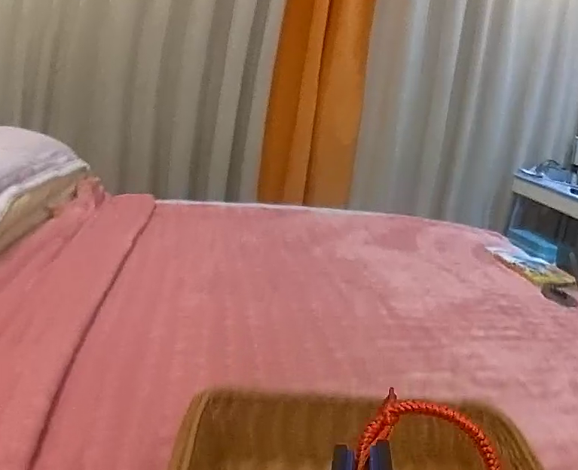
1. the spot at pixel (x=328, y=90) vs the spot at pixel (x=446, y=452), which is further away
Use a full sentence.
Given the spot at pixel (x=328, y=90) and the spot at pixel (x=446, y=452), the farther one from the lens is the spot at pixel (x=328, y=90).
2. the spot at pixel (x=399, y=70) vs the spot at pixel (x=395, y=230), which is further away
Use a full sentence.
Given the spot at pixel (x=399, y=70) and the spot at pixel (x=395, y=230), the farther one from the lens is the spot at pixel (x=399, y=70).
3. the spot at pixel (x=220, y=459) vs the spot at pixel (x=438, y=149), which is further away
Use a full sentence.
Given the spot at pixel (x=220, y=459) and the spot at pixel (x=438, y=149), the farther one from the lens is the spot at pixel (x=438, y=149).
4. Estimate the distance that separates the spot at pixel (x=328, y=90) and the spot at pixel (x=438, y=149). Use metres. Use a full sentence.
The spot at pixel (x=438, y=149) lies at a distance from the spot at pixel (x=328, y=90) of about 0.6 metres.
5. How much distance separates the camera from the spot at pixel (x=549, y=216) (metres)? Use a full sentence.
The image puts the spot at pixel (x=549, y=216) at a depth of 2.3 metres.
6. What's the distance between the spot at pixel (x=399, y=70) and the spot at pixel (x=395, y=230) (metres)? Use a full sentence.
The actual distance between the spot at pixel (x=399, y=70) and the spot at pixel (x=395, y=230) is close to 1.0 metres.
